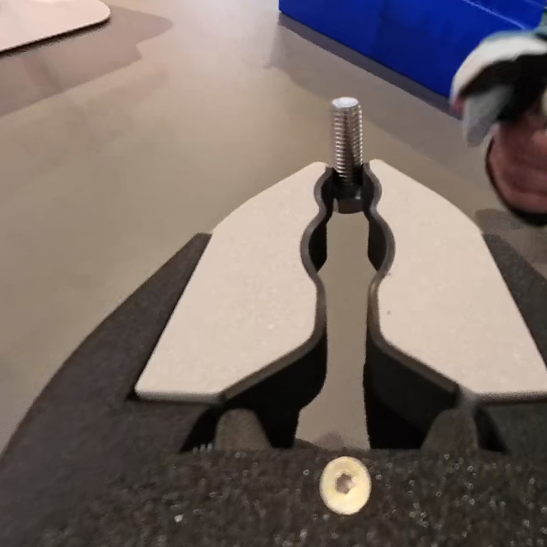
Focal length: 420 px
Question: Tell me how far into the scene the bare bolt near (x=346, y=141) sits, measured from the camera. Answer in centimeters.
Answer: It's about 12.1 centimeters away.

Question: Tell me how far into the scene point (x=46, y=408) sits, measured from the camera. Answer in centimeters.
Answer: It's about 7.3 centimeters away.

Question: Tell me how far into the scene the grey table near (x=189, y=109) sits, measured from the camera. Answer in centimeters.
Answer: It's about 33.5 centimeters away.

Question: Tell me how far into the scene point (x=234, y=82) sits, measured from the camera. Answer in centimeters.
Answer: It's about 36.5 centimeters away.

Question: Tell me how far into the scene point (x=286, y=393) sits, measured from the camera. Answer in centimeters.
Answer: It's about 7.6 centimeters away.

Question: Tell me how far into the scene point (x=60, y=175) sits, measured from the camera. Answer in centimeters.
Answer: It's about 28.3 centimeters away.

